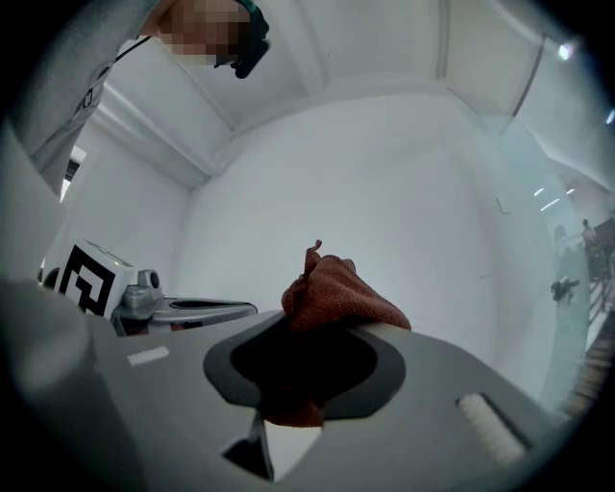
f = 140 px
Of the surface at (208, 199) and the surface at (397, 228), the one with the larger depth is the surface at (208, 199).
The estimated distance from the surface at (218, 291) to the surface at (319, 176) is 0.886 metres.
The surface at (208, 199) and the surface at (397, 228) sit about 1.370 metres from each other.
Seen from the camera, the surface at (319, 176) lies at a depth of 0.750 metres.
